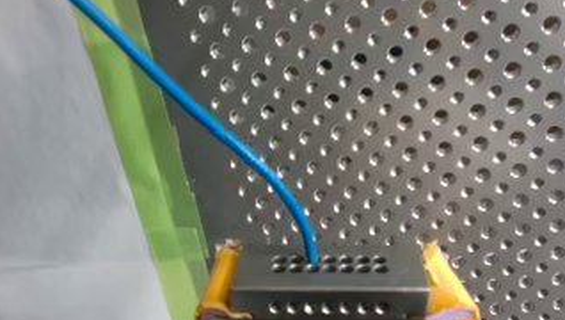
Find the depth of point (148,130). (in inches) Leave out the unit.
13.8
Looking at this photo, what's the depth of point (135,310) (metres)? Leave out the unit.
0.420
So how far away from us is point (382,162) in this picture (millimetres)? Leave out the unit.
325
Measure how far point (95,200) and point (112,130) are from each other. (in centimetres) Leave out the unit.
6.0
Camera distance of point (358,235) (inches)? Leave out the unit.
13.7
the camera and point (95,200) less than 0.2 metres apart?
nope
